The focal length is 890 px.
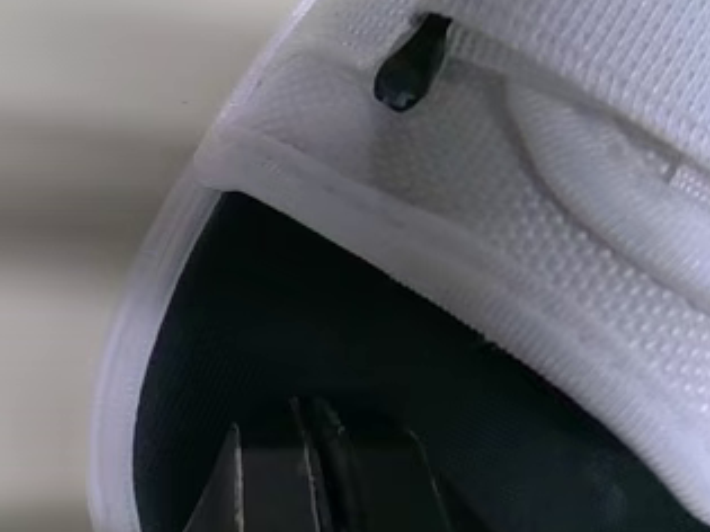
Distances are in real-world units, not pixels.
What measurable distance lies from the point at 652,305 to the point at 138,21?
0.07 metres

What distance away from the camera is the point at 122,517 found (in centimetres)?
10.4

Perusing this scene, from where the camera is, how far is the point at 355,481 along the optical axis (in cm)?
7.3

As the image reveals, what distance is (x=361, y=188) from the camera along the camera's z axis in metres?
0.09

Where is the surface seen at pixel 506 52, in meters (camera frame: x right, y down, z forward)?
(0.014, -0.019, 0.087)

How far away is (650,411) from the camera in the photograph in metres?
0.09

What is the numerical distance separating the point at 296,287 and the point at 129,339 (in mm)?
22

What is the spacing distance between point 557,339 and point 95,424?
0.06 metres

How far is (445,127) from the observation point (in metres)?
0.09

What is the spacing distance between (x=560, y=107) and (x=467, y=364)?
1.10 inches

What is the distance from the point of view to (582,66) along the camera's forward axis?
0.280 feet

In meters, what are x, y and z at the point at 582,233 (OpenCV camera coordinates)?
(0.021, -0.003, 0.089)

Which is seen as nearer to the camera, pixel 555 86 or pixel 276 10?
pixel 555 86

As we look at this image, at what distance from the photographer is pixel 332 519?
7.0 centimetres

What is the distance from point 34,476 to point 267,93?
5.4 cm

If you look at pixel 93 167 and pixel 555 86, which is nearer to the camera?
pixel 555 86

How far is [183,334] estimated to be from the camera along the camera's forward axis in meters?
0.10

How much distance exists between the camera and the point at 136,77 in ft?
0.37

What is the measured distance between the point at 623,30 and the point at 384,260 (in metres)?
0.03

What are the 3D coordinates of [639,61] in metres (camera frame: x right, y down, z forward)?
(0.025, -0.018, 0.086)
